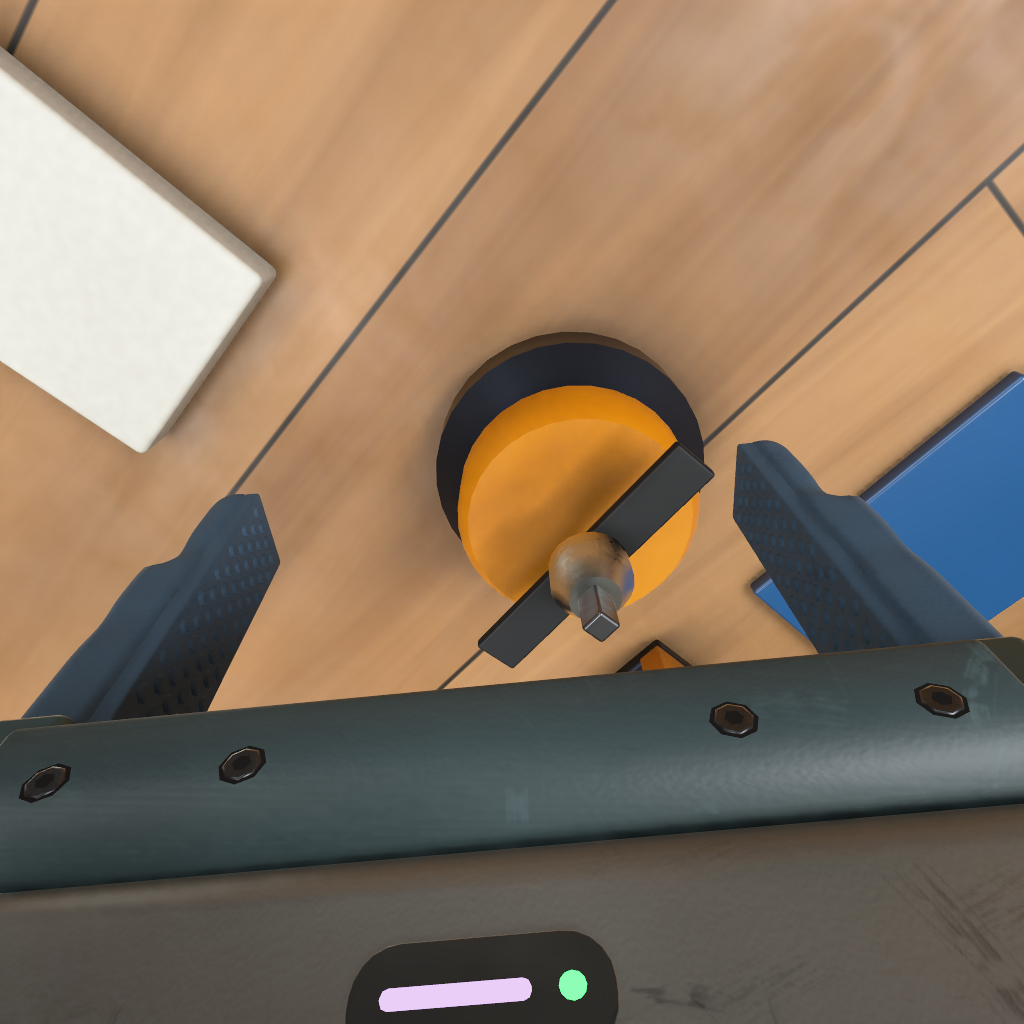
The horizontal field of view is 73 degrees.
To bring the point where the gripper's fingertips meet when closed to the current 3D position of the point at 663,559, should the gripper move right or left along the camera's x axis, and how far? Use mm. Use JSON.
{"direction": "right", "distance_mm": 58}

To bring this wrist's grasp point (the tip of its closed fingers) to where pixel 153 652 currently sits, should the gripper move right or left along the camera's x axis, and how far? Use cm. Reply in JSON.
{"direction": "left", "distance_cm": 5.5}

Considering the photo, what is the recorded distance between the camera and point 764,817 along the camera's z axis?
6.1 cm

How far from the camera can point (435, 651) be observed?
345 millimetres

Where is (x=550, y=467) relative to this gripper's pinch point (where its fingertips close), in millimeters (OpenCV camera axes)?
(16, -13, 70)

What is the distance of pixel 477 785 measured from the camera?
0.065 meters

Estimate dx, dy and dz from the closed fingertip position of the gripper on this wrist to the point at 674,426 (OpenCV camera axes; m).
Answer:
(0.065, -0.031, 0.098)

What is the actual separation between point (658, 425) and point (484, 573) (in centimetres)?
8.2

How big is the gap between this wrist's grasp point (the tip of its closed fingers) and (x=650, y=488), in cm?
6.2

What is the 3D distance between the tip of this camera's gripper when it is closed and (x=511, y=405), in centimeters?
9.8

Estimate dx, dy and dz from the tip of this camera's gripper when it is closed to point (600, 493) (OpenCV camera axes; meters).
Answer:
(0.034, -0.005, 0.075)

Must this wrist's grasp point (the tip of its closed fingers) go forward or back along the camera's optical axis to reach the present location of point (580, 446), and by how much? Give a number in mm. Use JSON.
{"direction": "forward", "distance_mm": 66}

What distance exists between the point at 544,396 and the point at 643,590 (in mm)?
81

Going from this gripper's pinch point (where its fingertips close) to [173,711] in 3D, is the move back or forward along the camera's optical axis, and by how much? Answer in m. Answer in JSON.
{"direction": "back", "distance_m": 0.049}

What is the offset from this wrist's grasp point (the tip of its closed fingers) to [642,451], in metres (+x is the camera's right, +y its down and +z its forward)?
(0.047, -0.019, 0.067)

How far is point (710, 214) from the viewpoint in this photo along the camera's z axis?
253 mm

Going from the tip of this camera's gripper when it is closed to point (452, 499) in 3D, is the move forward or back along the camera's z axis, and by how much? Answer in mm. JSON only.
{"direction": "forward", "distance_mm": 115}

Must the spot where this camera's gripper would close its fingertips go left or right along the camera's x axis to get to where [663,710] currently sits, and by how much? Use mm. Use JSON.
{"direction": "right", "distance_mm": 19}

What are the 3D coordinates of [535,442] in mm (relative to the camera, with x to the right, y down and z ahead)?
(8, -23, 229)

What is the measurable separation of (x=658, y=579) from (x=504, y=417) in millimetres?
83
